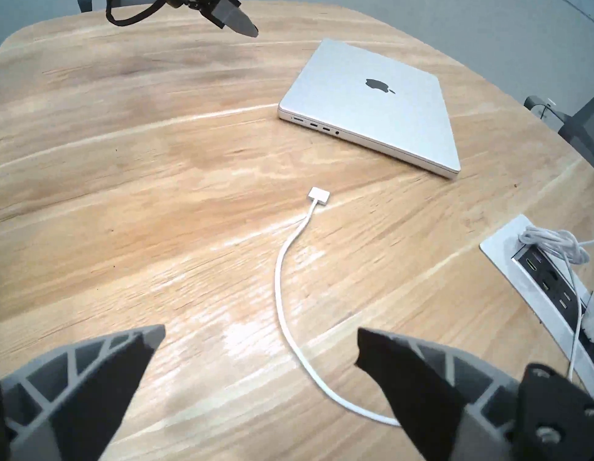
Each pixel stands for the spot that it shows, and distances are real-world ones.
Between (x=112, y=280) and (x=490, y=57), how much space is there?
9.017 feet

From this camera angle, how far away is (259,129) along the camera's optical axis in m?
0.33

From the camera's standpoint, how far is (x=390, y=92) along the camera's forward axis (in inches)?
17.17

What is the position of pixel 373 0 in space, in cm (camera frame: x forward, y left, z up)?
(250.9, -71.0, 204.3)

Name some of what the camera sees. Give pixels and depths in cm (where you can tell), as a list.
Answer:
- cable [280, 291]
- plug [318, 196]: 27.5 cm

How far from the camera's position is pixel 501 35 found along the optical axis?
1.92 meters

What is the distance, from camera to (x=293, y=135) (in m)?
0.34

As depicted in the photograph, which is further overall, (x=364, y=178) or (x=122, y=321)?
(x=364, y=178)

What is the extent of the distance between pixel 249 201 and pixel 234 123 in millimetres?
122

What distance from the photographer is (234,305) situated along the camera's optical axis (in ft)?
0.64

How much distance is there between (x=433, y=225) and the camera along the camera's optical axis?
0.968ft

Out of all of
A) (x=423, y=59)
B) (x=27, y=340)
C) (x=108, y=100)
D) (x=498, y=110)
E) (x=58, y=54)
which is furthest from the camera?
(x=423, y=59)

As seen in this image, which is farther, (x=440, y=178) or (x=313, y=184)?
(x=440, y=178)

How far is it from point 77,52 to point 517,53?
2.59 m

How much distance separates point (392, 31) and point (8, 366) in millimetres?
999

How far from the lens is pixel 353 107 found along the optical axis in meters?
0.38

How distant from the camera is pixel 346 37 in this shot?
0.63 meters

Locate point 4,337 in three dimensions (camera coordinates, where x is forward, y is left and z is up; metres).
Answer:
(0.138, 0.179, -0.065)
